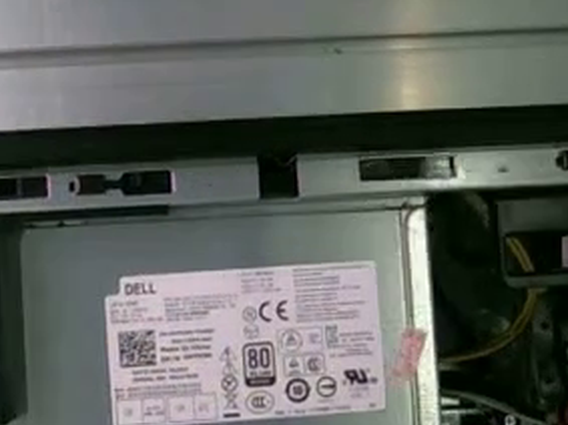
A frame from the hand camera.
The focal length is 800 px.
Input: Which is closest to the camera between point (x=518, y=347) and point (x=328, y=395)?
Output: Point (x=328, y=395), I think.
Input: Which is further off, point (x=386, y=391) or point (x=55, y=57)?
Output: It's point (x=55, y=57).
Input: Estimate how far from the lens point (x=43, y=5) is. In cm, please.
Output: Depth: 37.5 cm.
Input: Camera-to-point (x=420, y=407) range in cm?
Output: About 23.4 cm from the camera.
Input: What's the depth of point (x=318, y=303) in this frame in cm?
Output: Around 23.0 cm.
